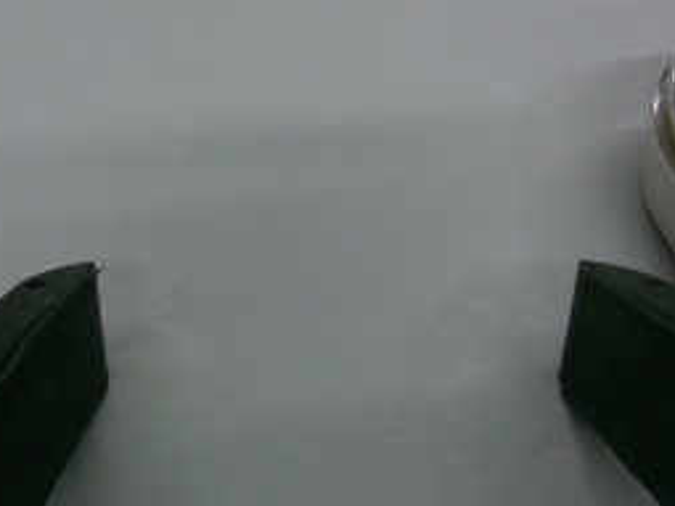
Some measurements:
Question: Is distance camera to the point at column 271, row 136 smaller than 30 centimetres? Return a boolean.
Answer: true

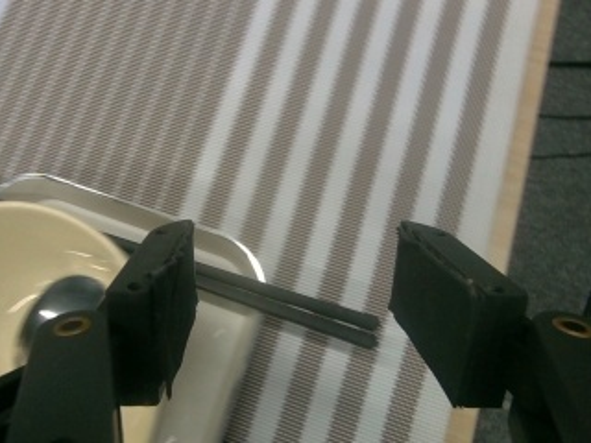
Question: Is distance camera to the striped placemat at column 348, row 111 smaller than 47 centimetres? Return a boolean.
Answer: true

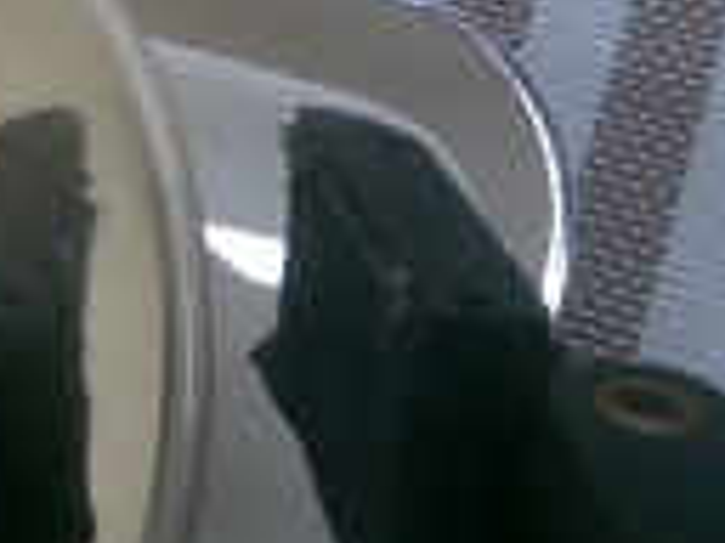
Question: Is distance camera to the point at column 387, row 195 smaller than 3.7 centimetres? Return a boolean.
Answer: false

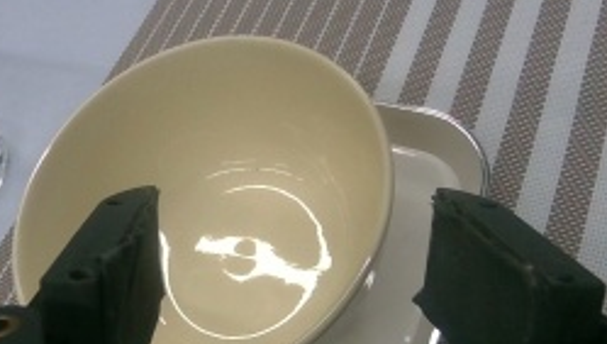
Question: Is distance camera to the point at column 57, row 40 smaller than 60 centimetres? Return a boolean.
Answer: true

